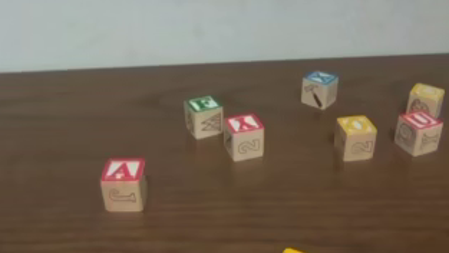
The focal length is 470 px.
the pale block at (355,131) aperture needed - 3.6 cm
